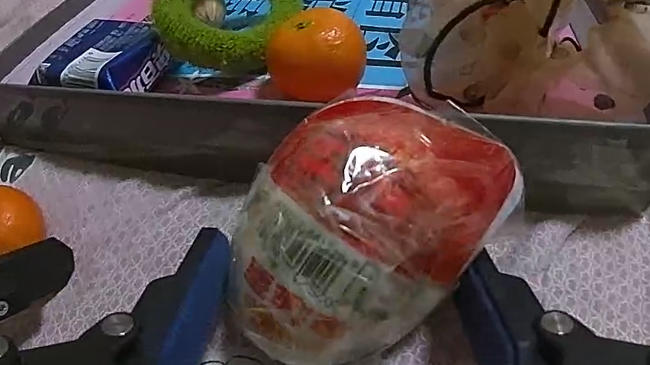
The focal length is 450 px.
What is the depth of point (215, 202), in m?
0.15
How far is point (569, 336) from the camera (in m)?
0.07
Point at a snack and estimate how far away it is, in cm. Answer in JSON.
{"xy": [373, 204], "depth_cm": 9.1}
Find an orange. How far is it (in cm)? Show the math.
Position in the image: (317, 54)
Opposite edges: (270, 78), (361, 33)
Span in the image = sqrt((361 - 270)**2 + (78 - 33)**2) = 102 px
Physical span ~ 3.8 cm
Depth = focal length * physical span / span in the image = 450 * 3.8 / 102 = 16.8 cm
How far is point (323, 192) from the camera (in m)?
0.09
